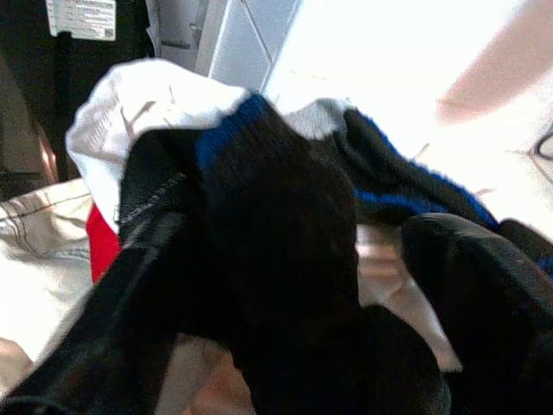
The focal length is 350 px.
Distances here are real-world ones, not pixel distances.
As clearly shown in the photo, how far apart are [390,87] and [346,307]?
0.862 ft

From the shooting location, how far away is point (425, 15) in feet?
0.827

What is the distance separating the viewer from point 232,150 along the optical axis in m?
0.086

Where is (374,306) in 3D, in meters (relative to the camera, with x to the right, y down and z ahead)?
(0.025, 0.027, 0.090)

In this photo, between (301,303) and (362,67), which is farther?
(362,67)

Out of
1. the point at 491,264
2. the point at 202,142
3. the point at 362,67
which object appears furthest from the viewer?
the point at 362,67

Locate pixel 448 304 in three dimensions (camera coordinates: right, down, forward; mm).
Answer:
(41, 25, 84)

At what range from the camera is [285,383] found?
0.084 metres

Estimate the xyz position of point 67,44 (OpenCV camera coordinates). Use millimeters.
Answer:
(-242, -184, 400)

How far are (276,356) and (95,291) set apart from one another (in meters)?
0.046

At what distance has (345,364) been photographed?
8.3 cm

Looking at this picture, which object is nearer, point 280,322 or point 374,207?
point 280,322

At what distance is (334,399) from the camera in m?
0.081

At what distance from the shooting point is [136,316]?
0.061 m

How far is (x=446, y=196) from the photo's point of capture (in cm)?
11.5

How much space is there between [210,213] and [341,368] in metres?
0.049

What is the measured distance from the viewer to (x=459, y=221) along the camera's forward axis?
0.088 meters

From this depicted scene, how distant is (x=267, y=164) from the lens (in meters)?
0.082

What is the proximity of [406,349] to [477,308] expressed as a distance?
0.065 ft

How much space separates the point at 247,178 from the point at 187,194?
1.9 centimetres

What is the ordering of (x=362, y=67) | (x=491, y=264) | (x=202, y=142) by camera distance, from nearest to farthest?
(x=491, y=264) < (x=202, y=142) < (x=362, y=67)

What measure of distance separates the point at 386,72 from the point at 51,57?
0.382 m

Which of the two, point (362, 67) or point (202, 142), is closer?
point (202, 142)
